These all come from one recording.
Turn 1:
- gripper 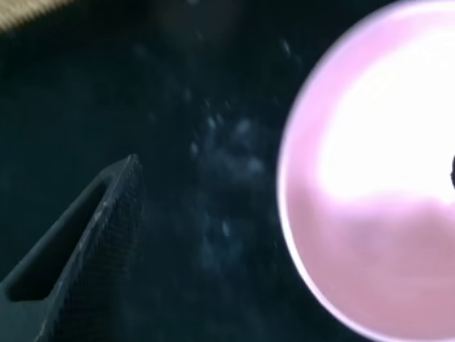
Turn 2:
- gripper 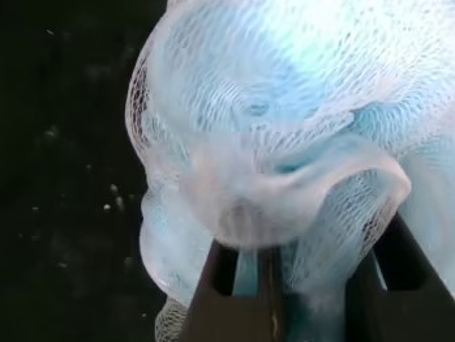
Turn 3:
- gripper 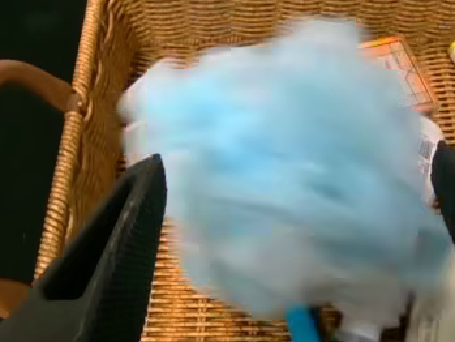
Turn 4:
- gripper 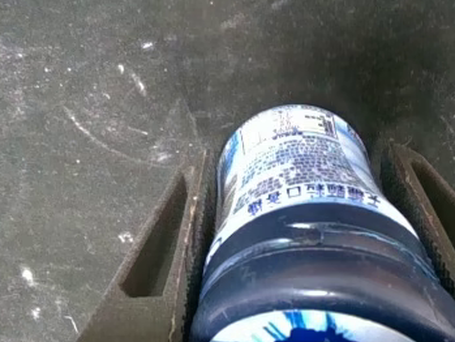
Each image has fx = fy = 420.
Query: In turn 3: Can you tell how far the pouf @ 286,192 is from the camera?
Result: 17.0 centimeters.
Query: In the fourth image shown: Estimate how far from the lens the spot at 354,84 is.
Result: 12.4 centimeters.
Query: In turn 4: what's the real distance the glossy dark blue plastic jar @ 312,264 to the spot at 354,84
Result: 7.5 centimeters.
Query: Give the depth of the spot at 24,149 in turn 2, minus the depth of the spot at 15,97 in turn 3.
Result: -15.3 centimeters.
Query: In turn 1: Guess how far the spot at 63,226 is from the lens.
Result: 9.5 centimeters.
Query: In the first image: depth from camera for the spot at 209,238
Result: 23.5 centimeters.
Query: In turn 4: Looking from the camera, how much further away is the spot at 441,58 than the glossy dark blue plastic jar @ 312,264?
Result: 5.4 centimeters.
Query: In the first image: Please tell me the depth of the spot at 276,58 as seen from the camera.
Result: 22.9 centimeters.
